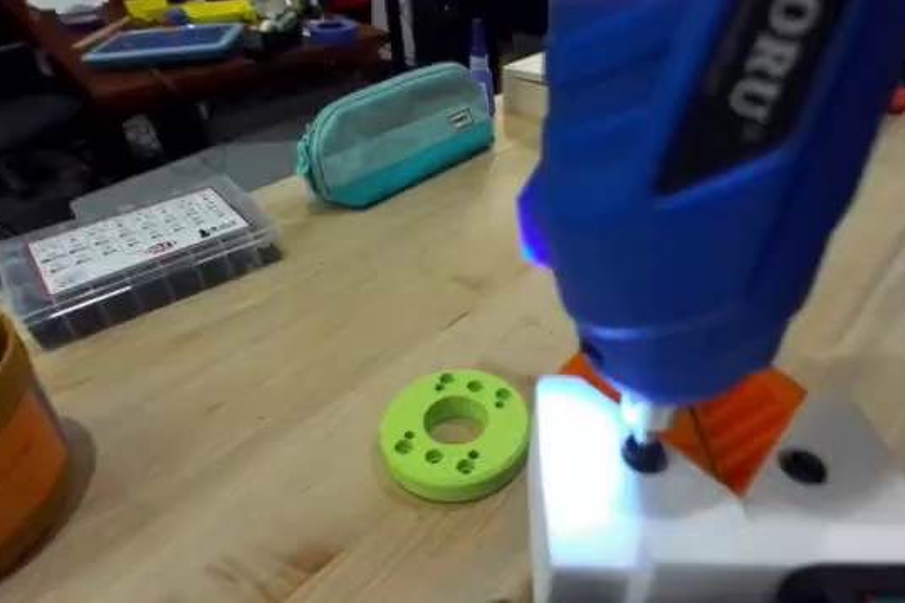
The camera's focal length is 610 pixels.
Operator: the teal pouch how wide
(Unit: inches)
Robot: Best guess: 4.0 inches.
